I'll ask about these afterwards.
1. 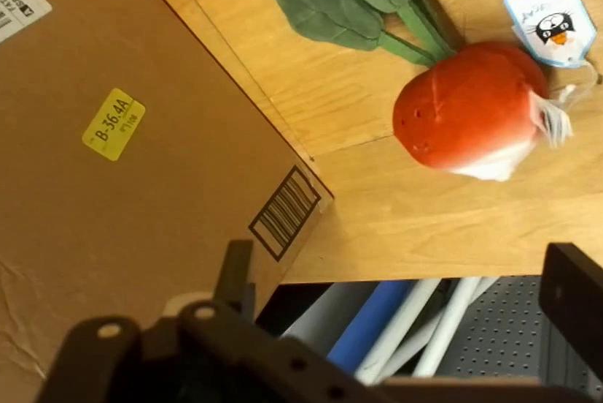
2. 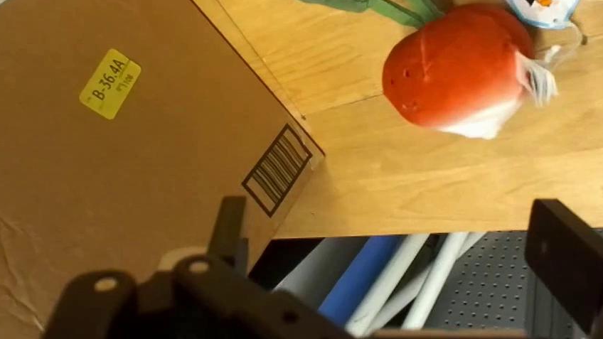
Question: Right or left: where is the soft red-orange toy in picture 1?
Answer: right

